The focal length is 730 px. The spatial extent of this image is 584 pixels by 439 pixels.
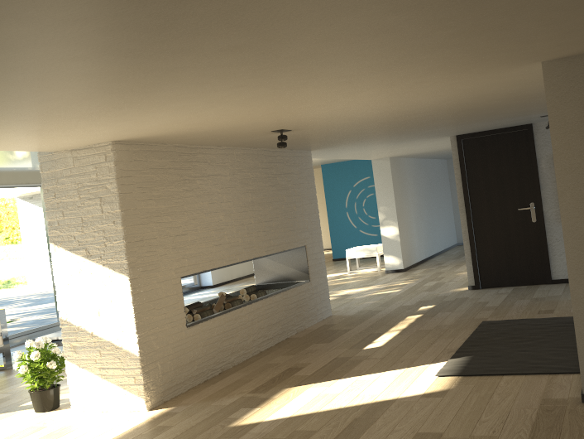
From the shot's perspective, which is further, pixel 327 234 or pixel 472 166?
pixel 327 234

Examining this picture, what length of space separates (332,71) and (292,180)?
4.45m

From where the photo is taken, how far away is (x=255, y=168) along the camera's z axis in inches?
286

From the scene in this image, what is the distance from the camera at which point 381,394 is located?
4913 millimetres

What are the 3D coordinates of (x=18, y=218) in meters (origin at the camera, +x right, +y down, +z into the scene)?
(-3.66, -0.02, 9.82)

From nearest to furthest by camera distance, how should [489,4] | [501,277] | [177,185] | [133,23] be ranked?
[133,23]
[489,4]
[177,185]
[501,277]

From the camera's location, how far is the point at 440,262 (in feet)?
43.6

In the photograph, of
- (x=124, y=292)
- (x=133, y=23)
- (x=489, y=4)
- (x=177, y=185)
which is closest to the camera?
(x=133, y=23)

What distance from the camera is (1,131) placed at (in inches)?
163

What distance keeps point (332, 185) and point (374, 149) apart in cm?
662

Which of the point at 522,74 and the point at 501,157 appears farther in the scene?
the point at 501,157

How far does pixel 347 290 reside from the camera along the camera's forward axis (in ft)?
35.7

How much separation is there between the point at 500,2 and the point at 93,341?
393 centimetres

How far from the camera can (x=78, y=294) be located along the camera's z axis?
215 inches

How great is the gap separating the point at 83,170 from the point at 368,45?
2938 millimetres

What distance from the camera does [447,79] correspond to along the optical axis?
14.3 feet

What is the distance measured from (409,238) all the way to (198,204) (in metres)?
7.35

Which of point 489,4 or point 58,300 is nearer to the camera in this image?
point 489,4

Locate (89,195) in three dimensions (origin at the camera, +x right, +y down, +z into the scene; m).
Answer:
(-1.47, -0.17, 5.35)

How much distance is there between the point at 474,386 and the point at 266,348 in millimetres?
2651

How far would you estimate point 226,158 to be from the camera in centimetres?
673

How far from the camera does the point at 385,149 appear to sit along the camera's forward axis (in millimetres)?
10183

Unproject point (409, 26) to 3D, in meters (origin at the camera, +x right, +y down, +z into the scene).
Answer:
(0.45, -0.75, 2.84)
